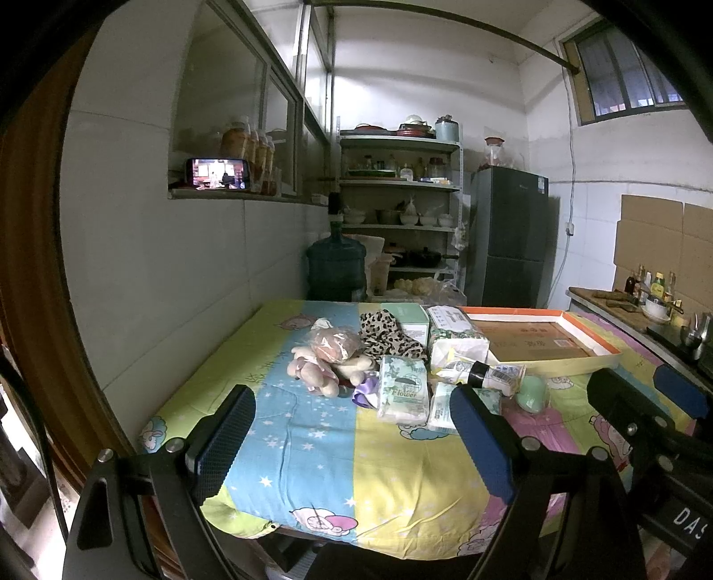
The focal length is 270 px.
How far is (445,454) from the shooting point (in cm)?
23.1

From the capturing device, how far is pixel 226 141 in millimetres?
452

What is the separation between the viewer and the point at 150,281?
0.273m

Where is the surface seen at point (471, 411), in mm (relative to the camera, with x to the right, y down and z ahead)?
(44, 37, 90)

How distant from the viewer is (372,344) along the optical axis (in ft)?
1.185

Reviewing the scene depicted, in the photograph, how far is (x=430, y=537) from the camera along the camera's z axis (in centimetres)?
19.9

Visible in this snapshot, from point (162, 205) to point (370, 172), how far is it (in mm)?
1943

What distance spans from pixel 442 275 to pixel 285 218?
169.8 centimetres

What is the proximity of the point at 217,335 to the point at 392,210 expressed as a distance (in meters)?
2.021

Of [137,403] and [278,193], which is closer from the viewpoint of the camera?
[137,403]

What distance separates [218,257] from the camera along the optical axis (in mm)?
450

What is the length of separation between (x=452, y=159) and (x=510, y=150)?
0.746 metres

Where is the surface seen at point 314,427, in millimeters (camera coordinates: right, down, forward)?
(-43, 125, 274)

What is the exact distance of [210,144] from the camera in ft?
1.486

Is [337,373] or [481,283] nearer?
[337,373]

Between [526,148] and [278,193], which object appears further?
[526,148]

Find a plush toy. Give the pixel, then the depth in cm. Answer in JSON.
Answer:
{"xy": [311, 370], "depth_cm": 29.3}

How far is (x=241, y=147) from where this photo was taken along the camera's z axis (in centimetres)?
46.8
